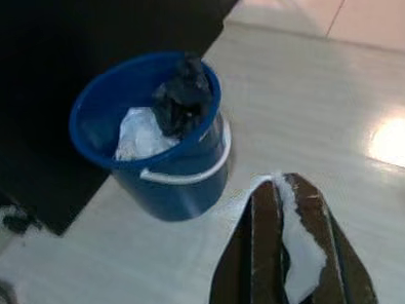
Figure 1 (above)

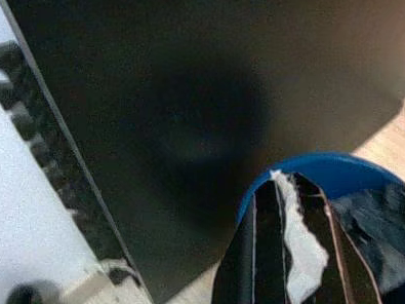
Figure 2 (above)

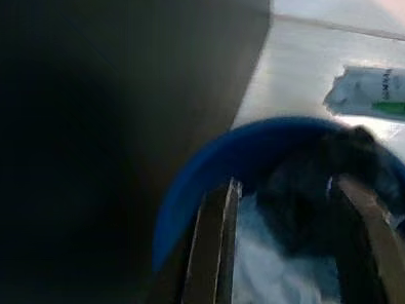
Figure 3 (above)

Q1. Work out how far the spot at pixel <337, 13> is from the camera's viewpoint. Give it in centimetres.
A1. 88.1

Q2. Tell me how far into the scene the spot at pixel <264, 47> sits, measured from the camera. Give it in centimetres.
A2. 85.0

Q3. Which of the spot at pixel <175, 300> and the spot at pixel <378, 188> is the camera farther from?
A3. spot at pixel <378, 188>

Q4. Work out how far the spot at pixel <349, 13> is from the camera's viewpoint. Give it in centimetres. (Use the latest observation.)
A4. 87.9

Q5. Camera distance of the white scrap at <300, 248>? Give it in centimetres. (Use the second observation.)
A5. 7.3

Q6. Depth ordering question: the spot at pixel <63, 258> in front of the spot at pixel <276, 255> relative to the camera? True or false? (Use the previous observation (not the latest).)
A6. False

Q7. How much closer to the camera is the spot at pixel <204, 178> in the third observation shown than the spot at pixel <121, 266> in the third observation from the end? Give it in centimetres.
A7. 45.7

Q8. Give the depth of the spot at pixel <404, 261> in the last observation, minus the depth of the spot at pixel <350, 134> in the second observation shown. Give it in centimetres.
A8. -81.9

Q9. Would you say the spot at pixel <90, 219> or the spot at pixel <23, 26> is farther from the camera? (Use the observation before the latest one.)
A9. spot at pixel <90, 219>

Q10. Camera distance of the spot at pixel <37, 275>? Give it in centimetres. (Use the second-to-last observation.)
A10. 70.9

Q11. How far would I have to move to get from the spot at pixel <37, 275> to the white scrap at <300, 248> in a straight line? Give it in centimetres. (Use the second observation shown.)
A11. 71.5

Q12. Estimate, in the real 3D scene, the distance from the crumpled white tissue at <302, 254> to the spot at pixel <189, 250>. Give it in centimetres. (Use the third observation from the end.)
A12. 86.2

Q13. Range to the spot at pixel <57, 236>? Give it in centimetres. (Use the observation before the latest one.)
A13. 68.0

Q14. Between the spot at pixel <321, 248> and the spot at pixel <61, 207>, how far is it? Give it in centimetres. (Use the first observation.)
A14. 95.9

